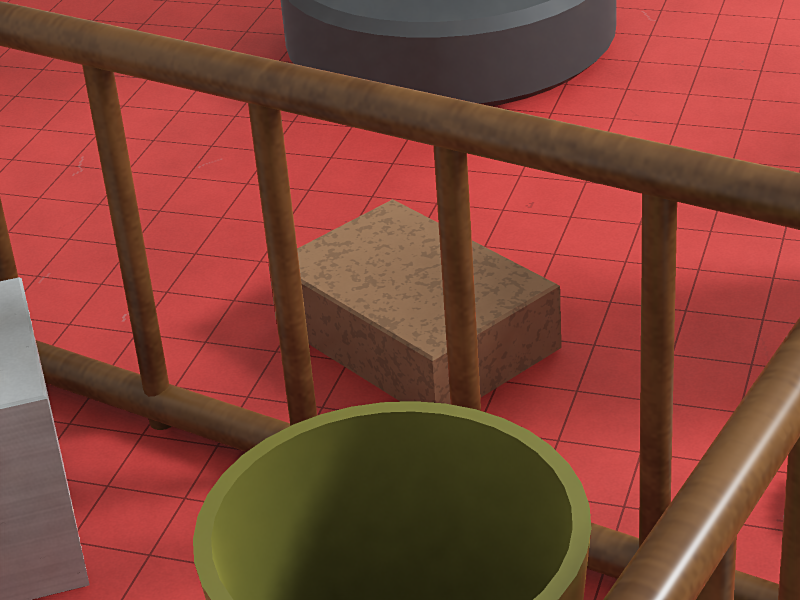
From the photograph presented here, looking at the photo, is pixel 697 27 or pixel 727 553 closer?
pixel 727 553

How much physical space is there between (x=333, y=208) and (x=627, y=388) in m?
0.136

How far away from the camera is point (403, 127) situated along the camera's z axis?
0.381m

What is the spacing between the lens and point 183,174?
607 millimetres

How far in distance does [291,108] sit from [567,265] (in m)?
0.168

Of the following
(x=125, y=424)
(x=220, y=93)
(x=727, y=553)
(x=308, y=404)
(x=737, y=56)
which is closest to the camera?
(x=727, y=553)

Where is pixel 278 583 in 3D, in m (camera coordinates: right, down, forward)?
(-0.022, 0.051, 0.317)

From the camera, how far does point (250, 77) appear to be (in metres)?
0.399

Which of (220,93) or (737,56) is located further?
(737,56)

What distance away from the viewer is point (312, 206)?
583 millimetres

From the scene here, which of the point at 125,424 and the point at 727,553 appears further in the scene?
the point at 125,424

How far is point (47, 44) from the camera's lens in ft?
1.401

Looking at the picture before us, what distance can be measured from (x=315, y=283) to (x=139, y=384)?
5.8cm

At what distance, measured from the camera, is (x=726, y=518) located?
0.869 ft

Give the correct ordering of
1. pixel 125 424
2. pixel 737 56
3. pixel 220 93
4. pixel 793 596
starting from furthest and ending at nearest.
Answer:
pixel 737 56, pixel 125 424, pixel 220 93, pixel 793 596

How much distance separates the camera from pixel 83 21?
1.394 ft

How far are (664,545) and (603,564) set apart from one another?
0.538ft

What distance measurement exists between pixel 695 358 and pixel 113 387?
163 millimetres

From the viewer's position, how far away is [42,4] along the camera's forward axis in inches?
28.91

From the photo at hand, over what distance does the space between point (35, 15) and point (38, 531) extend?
125 mm

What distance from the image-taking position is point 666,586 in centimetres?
25.2

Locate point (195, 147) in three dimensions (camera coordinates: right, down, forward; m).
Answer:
(-0.072, -0.054, 0.622)

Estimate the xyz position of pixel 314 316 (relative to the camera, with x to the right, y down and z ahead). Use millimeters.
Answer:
(-25, 5, 506)
